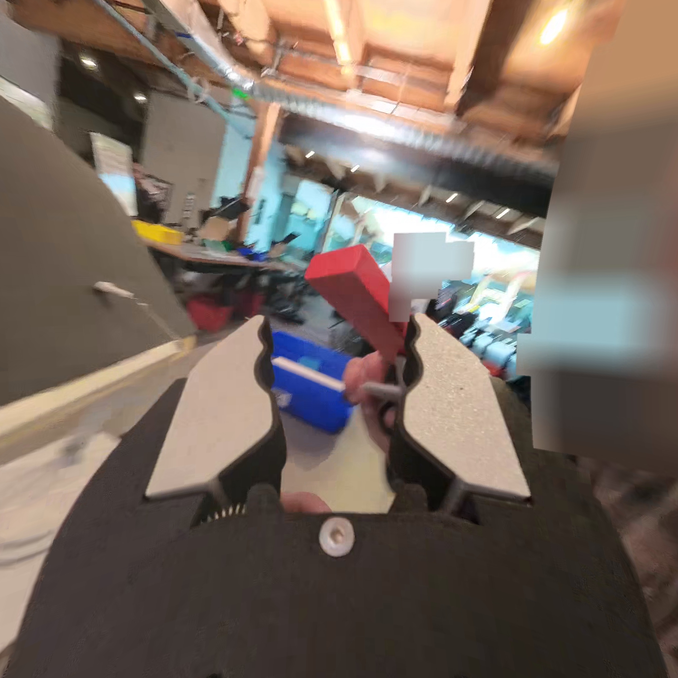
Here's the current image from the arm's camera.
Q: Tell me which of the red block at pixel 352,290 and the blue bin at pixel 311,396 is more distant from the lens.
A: The blue bin is the farther one.
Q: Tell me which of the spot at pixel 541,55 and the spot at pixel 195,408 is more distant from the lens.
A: The spot at pixel 541,55 is the farther one.
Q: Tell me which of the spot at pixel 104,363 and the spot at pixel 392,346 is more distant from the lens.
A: The spot at pixel 104,363 is the farther one.
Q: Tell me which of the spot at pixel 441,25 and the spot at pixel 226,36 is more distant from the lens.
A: The spot at pixel 226,36 is the farther one.
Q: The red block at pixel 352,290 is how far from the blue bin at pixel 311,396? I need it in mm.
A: Roughly 457 mm.
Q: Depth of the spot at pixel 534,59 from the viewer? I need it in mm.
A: 2792 mm from the camera.
